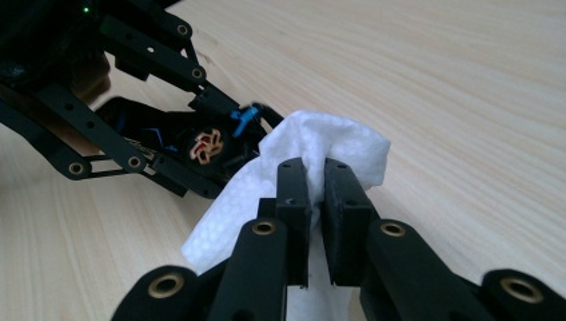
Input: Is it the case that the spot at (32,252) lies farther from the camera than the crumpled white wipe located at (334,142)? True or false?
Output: True
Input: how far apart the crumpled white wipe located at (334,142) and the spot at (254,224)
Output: ~51 mm
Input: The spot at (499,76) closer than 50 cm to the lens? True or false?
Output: True
